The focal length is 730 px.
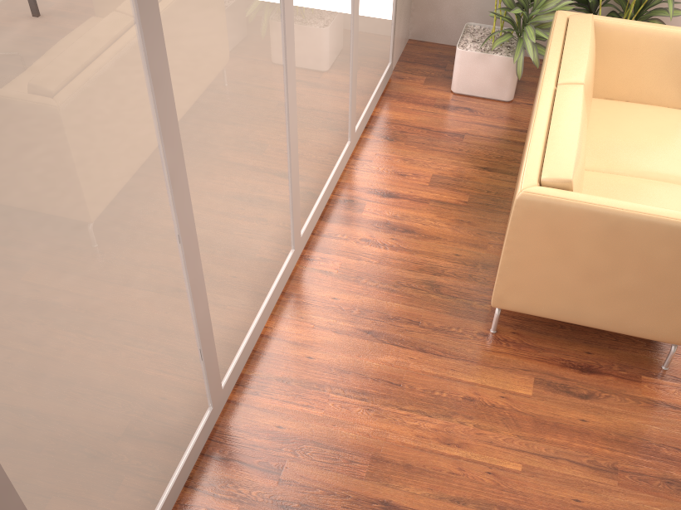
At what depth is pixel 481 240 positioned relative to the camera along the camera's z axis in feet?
12.8

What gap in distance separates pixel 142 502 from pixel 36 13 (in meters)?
1.58

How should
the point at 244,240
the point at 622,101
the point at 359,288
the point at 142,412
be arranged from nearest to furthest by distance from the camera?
the point at 142,412
the point at 244,240
the point at 359,288
the point at 622,101

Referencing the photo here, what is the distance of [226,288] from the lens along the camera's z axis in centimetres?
282

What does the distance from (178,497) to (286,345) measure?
2.86 ft

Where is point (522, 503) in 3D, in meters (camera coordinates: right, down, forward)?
(0.70, 0.95, 2.72)

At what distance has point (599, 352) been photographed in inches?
131

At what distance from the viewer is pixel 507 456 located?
2.88 metres

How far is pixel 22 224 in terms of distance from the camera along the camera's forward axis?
157 cm

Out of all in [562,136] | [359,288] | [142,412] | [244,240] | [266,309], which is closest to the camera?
[142,412]

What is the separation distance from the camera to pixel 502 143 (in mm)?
4635

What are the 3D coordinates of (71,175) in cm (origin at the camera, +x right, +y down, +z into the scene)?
(-61, -18, 171)

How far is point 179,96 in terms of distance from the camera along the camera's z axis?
2.17 m

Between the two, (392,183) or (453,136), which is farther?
(453,136)

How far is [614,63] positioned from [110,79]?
3203 mm

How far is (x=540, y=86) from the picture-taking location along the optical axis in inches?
139

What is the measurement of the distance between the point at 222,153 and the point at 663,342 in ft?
6.68

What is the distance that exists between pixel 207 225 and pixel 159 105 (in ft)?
1.89

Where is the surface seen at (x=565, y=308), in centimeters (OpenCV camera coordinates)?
(98, 24, 318)

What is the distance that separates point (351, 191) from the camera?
13.9 feet

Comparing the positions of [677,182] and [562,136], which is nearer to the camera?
[562,136]

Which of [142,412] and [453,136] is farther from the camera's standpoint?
[453,136]

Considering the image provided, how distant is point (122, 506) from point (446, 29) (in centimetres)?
436
